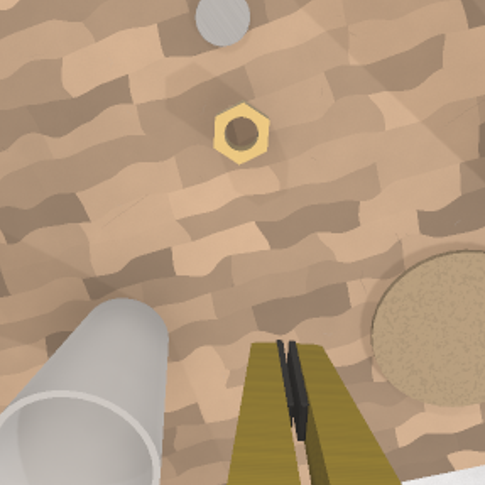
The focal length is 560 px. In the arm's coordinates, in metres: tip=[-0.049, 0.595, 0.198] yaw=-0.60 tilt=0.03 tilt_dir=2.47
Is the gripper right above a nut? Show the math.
Nut: pixel (244, 149)
Where the gripper would land: (260, 155)
Offset right in the image ≈ -0.009 m
Offset up in the image ≈ 0.004 m
Image right, in the arm's axes = (cos(yaw), sin(yaw)) = (cos(-0.60), sin(-0.60)) = (0.825, -0.565)
Image up, in the arm's axes = (-sin(yaw), cos(yaw)) = (0.565, 0.825)
Move = offset right × image right + offset up × image up = -0.009 × (0.825, -0.565) + 0.004 × (0.565, 0.825) = (-0.005, 0.008) m
Target = tip + move = (-0.049, 0.595) + (-0.005, 0.008) = (-0.054, 0.603) m
Length of the move = √((-0.005)² + 0.008²) = 0.009 m
Lined up (within 0.02 m)? 0.009 < 0.02, so yes
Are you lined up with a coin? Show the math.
Coin: pixel (222, 17)
Where the gripper would land: (260, 155)
Offset right in the image ≈ -0.021 m
Offset up in the image ≈ 0.064 m
Image right, in the arm's axes = (cos(yaw), sin(yaw)) = (cos(-0.60), sin(-0.60)) = (0.825, -0.565)
Image up, in the arm's axes = (-sin(yaw), cos(yaw)) = (0.565, 0.825)
Move = offset right × image right + offset up × image up = -0.021 × (0.825, -0.565) + 0.064 × (0.565, 0.825) = (0.019, 0.065) m
Target = tip + move = (-0.049, 0.595) + (0.019, 0.065) = (-0.030, 0.660) m
Length of the move = √(0.019² + 0.065²) = 0.068 m
Lined up (within 0.02 m)? 0.068 ≥ 0.02, so no
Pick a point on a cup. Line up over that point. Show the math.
Cup: pixel (81, 441)
Where the gripper would land: (260, 155)
Offset right in the image ≈ -0.082 m
Offset up in the image ≈ -0.134 m
Image right, in the arm's axes = (cos(yaw), sin(yaw)) = (cos(-0.60), sin(-0.60)) = (0.825, -0.565)
Image up, in the arm's axes = (-sin(yaw), cos(yaw)) = (0.565, 0.825)
Move = offset right × image right + offset up × image up = -0.082 × (0.825, -0.565) + (-0.134) × (0.565, 0.825) = (-0.143, -0.064) m
Target = tip + move = (-0.049, 0.595) + (-0.143, -0.064) = (-0.192, 0.531) m
Length of the move = √((-0.143)² + (-0.064)²) = 0.157 m
Already lined up (within 0.02 m)? 0.157 ≥ 0.02, so no
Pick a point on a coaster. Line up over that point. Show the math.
Coaster: pixel (460, 328)
Where the gripper would land: (260, 155)
Offset right in the image ≈ 0.112 m
Offset up in the image ≈ -0.089 m
Image right, in the arm's axes = (cos(yaw), sin(yaw)) = (cos(-0.60), sin(-0.60)) = (0.825, -0.565)
Image up, in the arm's axes = (-sin(yaw), cos(yaw)) = (0.565, 0.825)
Move = offset right × image right + offset up × image up = 0.112 × (0.825, -0.565) + (-0.089) × (0.565, 0.825) = (0.042, -0.137) m
Target = tip + move = (-0.049, 0.595) + (0.042, -0.137) = (-0.007, 0.458) m
Length of the move = √(0.042² + (-0.137)²) = 0.143 m
Already lined up (within 0.02 m)? 0.143 ≥ 0.02, so no
